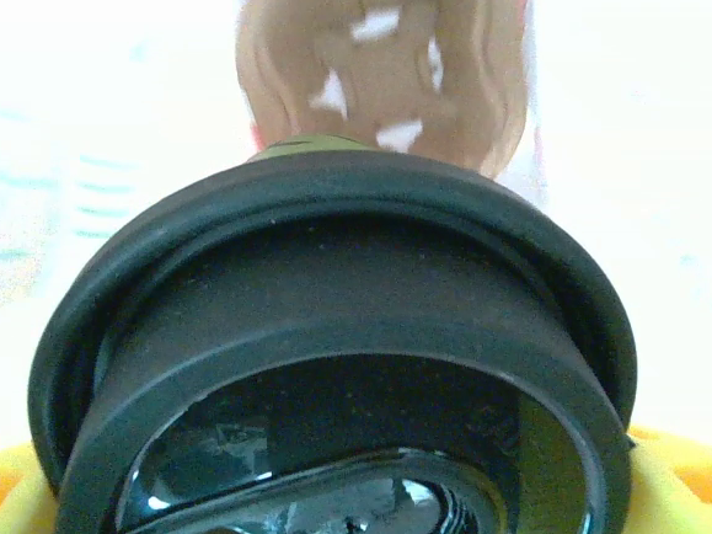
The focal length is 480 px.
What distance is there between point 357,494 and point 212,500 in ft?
0.067

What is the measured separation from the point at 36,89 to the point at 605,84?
28.0 cm

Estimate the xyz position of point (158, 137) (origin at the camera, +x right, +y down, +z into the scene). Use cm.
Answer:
(-10.0, -6.6, 24.0)

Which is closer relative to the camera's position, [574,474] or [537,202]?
[574,474]

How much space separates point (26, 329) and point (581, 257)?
1.030ft

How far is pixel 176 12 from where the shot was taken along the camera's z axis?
0.218 m

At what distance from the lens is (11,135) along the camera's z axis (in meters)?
0.235

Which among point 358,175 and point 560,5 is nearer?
point 358,175

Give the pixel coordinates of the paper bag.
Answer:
[383, 62]

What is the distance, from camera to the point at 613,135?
0.250 metres

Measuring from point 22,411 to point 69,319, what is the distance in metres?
0.313

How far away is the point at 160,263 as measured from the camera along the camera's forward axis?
62mm

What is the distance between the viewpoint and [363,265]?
0.186 feet

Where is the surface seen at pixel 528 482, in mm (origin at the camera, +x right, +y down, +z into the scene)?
(26, 32, 73)

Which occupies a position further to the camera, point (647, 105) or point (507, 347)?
point (647, 105)

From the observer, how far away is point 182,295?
0.060 metres

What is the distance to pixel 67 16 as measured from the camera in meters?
0.216

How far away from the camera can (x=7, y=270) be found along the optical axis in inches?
10.41

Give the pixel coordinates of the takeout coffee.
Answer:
(321, 271)
